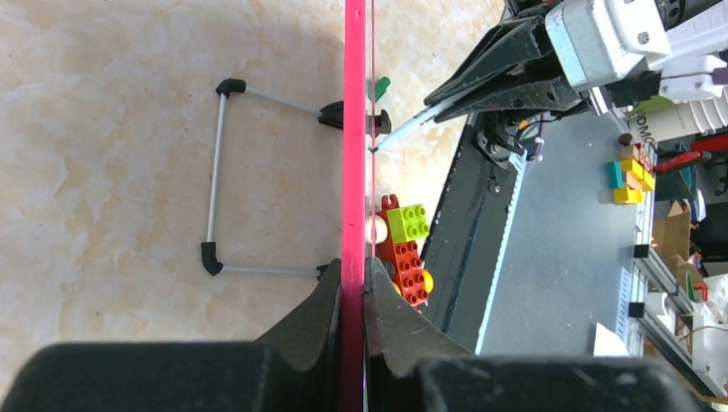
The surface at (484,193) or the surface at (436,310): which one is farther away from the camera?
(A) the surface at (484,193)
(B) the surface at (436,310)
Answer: (A) the surface at (484,193)
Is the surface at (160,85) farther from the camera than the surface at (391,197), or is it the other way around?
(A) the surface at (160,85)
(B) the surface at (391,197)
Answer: (B) the surface at (391,197)
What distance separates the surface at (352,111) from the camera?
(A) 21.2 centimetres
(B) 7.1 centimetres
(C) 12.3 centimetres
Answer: (C) 12.3 centimetres
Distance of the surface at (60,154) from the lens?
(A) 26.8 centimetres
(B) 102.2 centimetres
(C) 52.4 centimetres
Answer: (A) 26.8 centimetres
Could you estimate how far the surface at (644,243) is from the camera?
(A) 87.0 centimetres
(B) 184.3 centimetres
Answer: (A) 87.0 centimetres
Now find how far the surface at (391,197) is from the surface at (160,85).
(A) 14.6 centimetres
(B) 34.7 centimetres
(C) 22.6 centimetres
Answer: (C) 22.6 centimetres
